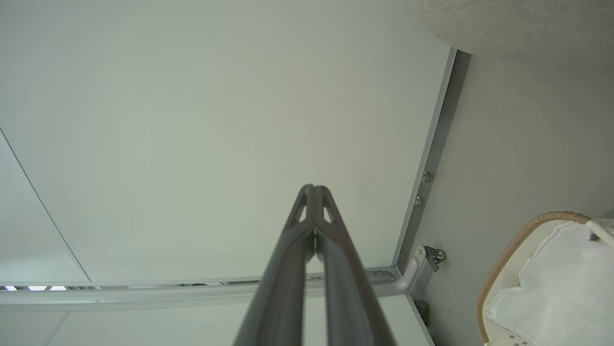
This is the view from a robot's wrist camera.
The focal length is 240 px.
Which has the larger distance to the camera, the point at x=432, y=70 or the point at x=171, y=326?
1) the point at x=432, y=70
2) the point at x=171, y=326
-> 2
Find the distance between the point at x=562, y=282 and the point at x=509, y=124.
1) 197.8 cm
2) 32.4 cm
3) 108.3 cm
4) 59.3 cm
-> 2
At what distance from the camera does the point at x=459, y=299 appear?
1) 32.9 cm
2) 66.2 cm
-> 2
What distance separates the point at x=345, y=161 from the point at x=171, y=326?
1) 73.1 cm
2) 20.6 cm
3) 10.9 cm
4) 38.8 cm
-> 1
